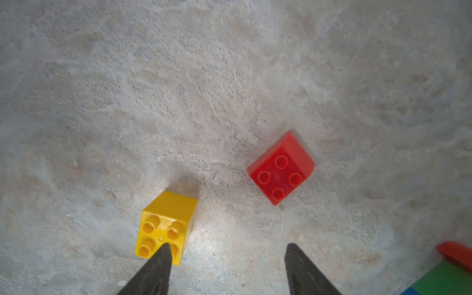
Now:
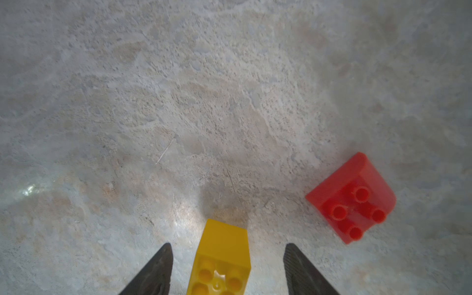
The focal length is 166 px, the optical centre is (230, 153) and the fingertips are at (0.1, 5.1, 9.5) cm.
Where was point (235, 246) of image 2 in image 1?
[181, 209]
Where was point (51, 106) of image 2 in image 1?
[16, 90]
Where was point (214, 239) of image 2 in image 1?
[164, 203]
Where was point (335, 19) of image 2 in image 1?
[265, 16]
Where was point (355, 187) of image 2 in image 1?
[276, 156]
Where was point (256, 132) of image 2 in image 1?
[202, 114]
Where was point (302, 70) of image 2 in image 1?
[239, 60]
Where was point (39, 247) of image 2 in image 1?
[10, 222]
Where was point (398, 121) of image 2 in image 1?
[319, 104]
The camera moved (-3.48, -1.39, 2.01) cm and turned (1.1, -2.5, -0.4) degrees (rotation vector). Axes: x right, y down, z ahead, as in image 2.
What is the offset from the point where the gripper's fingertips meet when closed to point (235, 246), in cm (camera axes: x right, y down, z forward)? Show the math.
Same point in image 1: (181, 209)
Lens distortion: small
Without the rotation = (181, 209) rotated by (-1.1, 2.5, 0.4) degrees = (188, 212)
Disparity in x = 188 - 235 = -47 px
Pixels from centre = 188 - 230 = -42 px
Depth = (focal length * move right - pixels from centre * move ahead) / disparity = (166 * (-3.48) - (-42) * 2.01) / (-47) = (-577.68 - (-84.42)) / (-47) = -493.26 / (-47) = 10.5 cm
Right of the camera: about 0.3 cm
Down from the camera: about 5.5 cm
Offset = (right, down, depth) - fingertips = (0.3, 5.5, 10.5) - (0.1, 5.1, 9.5) = (0.2, 0.4, 1.0) cm
Between the fingers? maybe
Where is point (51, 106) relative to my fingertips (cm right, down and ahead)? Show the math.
Same point in image 1: (16, 90)
Lens distortion: small
Without the rotation = (16, 90) rotated by (-1.1, 2.5, 0.4) degrees = (36, 95)
Disparity in x = 36 - 51 = -15 px
Pixels from centre = 36 - 230 = -194 px
Depth = (focal length * move right - pixels from centre * move ahead) / disparity = (166 * (-3.48) - (-194) * 2.01) / (-15) = (-577.68 - (-389.94)) / (-15) = -187.74 / (-15) = 12.5 cm
Right of the camera: about -13.4 cm
Down from the camera: about -3.3 cm
Offset = (right, down, depth) - fingertips = (-13.4, -3.3, 12.5) - (0.1, 5.1, 9.5) = (-13.5, -8.4, 3.0) cm
Between the fingers? no
